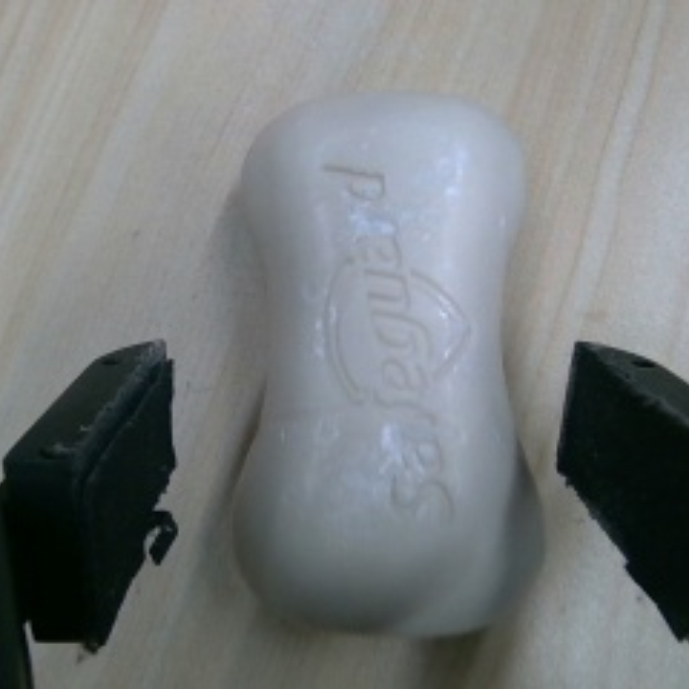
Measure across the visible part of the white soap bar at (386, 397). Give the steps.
Real size ≈ 8.9 cm
Opposite edges: (386, 93), (386, 630)
Size in pixels = 630 - 93 = 537 px
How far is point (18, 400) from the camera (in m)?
0.134
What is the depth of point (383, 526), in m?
0.094
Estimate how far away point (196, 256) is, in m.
0.135
